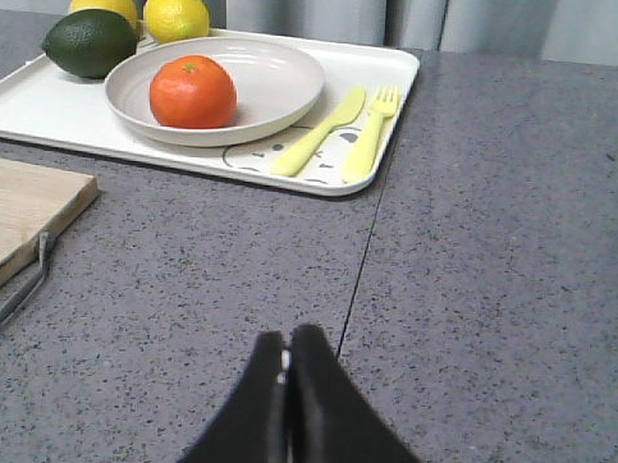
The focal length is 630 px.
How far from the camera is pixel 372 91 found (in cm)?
60.2

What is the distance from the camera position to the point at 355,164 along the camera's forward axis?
0.49 m

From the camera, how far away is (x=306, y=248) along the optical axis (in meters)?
0.42

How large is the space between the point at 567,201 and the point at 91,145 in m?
0.37

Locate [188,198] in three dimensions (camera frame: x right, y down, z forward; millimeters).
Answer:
(-90, -24, 468)

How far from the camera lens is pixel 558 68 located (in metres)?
0.66

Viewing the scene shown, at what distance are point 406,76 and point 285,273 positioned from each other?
0.31m

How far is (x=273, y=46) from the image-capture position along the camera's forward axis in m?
0.63

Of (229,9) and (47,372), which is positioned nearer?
(47,372)

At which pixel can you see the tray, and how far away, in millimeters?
(22, 109), 570 millimeters

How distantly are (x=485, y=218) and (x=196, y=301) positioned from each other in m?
0.21

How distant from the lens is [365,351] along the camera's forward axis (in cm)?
35.5

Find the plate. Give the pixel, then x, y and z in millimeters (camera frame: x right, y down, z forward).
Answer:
(278,73), at (-31, -160, 630)

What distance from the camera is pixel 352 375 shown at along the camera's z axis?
34.2 centimetres

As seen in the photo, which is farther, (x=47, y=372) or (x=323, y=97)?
(x=323, y=97)

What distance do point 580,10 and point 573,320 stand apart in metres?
0.42

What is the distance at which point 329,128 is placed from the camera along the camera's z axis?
53.9 cm

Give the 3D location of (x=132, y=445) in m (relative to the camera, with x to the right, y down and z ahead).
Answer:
(-0.085, 0.103, 0.307)

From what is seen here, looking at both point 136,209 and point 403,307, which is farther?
point 136,209
